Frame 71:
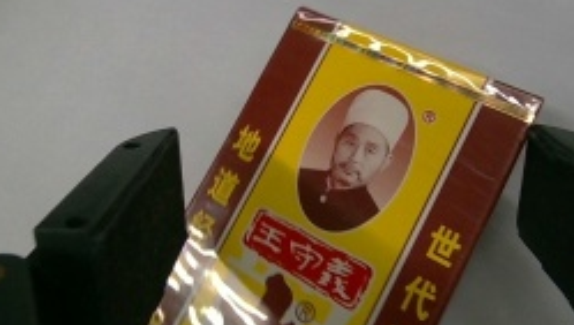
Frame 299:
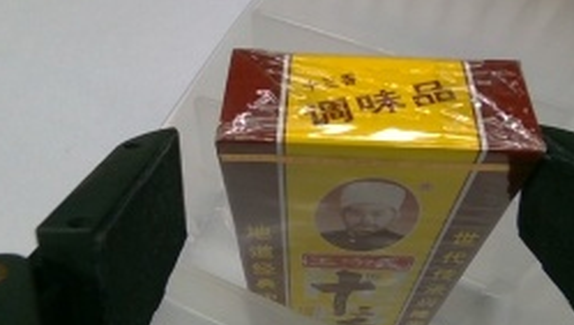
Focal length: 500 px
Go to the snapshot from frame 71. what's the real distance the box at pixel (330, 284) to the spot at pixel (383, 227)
Around 1.6 cm.
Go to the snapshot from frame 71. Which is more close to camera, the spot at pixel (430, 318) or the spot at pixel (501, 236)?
The spot at pixel (430, 318).
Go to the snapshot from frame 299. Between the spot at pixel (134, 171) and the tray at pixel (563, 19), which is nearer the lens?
The spot at pixel (134, 171).
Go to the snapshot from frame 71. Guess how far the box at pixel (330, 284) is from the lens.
Around 10.1 cm.
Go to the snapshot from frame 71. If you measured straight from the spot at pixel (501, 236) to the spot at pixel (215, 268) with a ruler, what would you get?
Around 6.7 cm.
